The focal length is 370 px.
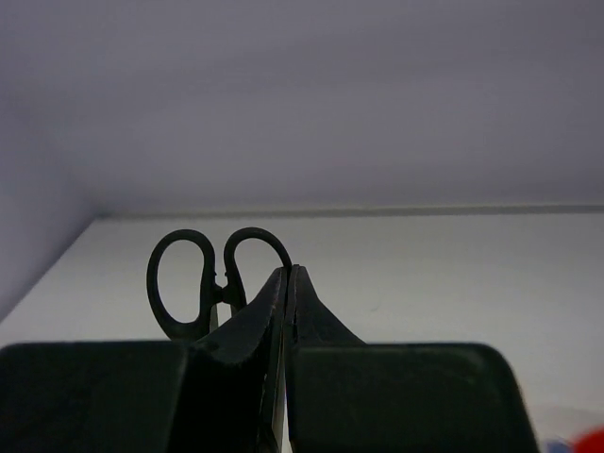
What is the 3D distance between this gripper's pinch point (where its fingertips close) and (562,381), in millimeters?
382

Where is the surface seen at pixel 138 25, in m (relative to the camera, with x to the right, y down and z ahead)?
(-0.259, -0.319, 0.576)

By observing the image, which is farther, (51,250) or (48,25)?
(51,250)

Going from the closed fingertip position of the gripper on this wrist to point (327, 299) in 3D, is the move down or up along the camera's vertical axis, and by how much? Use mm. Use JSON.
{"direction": "down", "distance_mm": 78}

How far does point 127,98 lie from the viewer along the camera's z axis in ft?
2.238

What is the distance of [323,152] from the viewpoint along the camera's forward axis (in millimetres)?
647

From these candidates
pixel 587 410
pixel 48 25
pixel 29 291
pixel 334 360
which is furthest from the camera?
pixel 29 291

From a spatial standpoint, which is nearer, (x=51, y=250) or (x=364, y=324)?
(x=364, y=324)

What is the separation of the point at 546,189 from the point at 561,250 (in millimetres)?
128

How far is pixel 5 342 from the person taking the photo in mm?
574

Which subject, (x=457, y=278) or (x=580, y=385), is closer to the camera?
(x=580, y=385)

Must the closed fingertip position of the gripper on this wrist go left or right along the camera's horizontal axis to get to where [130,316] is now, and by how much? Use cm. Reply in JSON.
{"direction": "left", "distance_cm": 25.7}

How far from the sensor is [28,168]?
2.314 ft

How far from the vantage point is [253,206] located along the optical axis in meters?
0.721

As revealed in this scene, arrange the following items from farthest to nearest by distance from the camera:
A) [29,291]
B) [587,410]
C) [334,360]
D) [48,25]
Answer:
1. [29,291]
2. [48,25]
3. [587,410]
4. [334,360]

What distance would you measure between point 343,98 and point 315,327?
0.534 meters

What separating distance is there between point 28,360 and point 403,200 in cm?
66.7

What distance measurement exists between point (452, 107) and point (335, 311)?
0.335 m

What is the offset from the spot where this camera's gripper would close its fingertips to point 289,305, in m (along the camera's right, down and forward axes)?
(0.001, 0.002, -0.044)

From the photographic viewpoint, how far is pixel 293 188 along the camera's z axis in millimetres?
721

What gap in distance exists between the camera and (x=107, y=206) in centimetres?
87.4

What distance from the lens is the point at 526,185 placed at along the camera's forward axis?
58.3 cm

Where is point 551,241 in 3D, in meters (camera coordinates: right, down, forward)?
(0.342, 0.017, 0.510)

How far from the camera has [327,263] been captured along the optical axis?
1.847 feet

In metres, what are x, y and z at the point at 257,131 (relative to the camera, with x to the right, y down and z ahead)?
(-0.082, -0.171, 0.655)

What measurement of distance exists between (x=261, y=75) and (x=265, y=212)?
23.6cm

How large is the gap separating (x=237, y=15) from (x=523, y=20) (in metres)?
0.371
